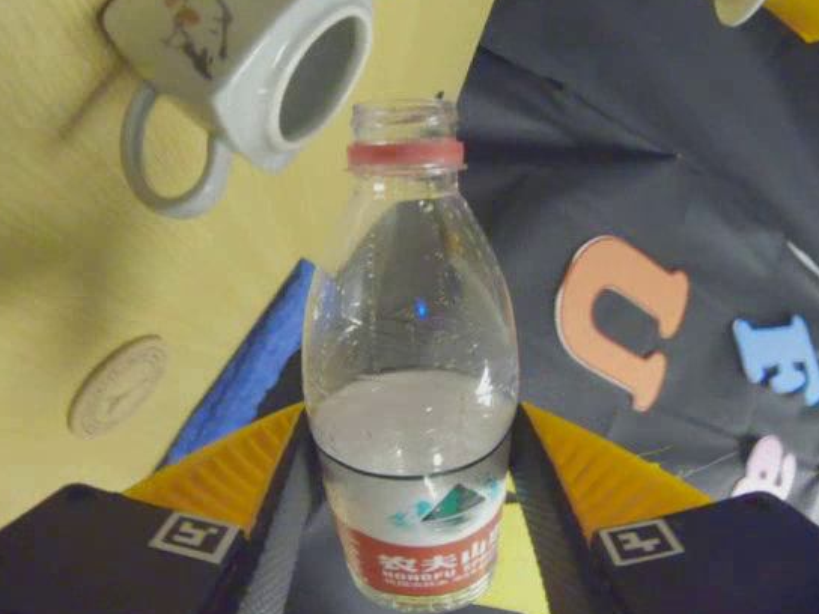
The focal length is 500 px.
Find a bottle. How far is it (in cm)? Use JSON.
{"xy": [410, 355], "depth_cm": 11.0}
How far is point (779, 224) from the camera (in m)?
0.800
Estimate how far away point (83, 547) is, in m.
0.053
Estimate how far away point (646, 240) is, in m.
0.763
